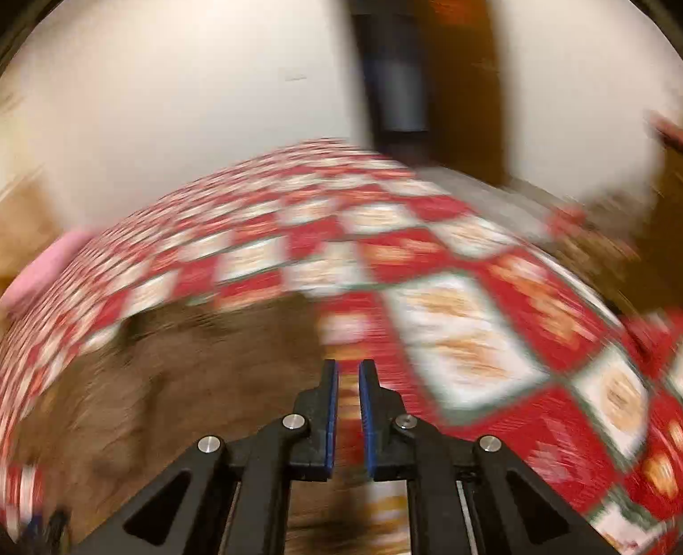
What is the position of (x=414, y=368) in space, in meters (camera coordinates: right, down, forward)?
(0.052, 0.065, 0.186)

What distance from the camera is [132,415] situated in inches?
7.16

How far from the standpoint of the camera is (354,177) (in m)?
0.536

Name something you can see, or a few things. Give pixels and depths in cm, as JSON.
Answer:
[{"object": "sweater", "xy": [186, 382], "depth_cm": 21.0}]

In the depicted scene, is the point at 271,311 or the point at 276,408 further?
the point at 271,311

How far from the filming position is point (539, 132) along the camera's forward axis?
1.320 meters

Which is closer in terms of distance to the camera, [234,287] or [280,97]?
[234,287]

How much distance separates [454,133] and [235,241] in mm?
2409

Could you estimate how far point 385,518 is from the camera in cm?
10.7

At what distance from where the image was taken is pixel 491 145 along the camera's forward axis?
1.755 m

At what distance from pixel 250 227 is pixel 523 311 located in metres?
0.412

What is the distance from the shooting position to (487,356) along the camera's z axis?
179 millimetres

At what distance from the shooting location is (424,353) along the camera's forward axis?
0.194 metres

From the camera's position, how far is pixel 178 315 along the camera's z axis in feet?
0.918

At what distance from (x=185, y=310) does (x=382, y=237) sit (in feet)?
0.824

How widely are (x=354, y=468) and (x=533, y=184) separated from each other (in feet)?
7.156

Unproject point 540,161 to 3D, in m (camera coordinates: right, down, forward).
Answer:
(1.369, -0.838, 1.438)

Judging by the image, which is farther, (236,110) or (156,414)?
(236,110)
